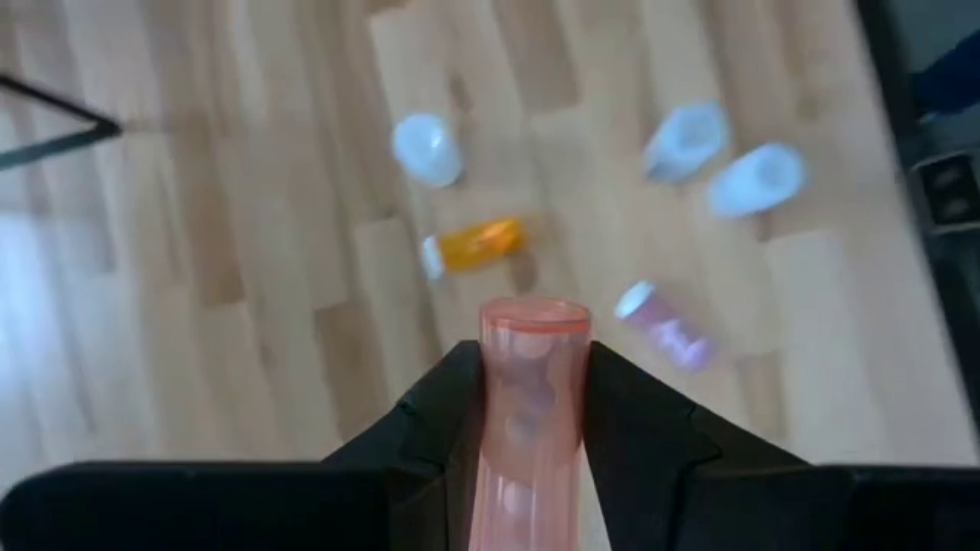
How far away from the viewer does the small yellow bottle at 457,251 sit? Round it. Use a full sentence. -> From the lens, the small yellow bottle at 457,251 is about 13 inches away.
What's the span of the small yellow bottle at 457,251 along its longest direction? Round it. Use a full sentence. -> The real-world length of the small yellow bottle at 457,251 comes to approximately 3 inches.
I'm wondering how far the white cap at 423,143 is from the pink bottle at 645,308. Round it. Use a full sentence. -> The estimated distance from the white cap at 423,143 to the pink bottle at 645,308 is 7 inches.
